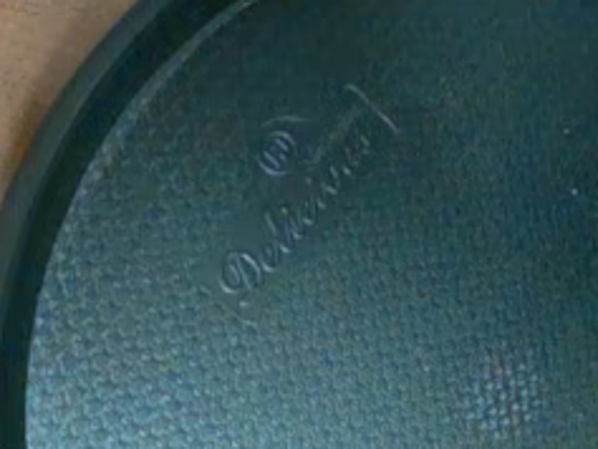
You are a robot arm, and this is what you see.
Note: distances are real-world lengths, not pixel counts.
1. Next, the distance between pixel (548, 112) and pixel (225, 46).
About 121 millimetres
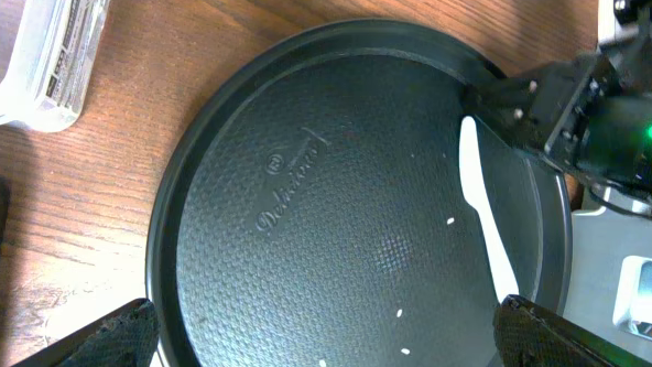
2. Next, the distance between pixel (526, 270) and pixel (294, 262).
About 223 millimetres
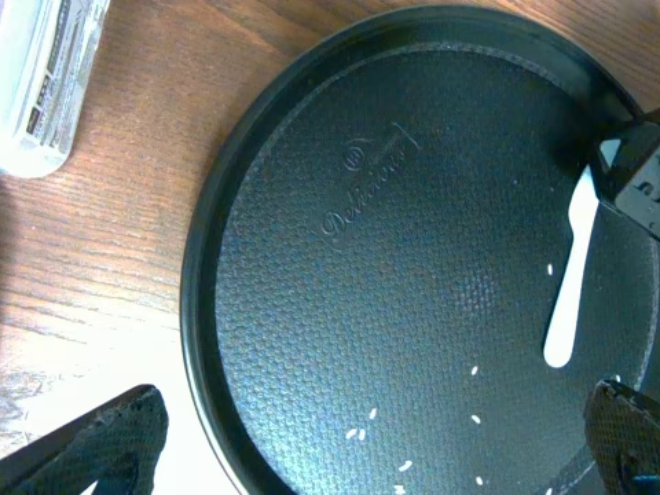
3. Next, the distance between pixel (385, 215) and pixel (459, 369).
About 111 millimetres
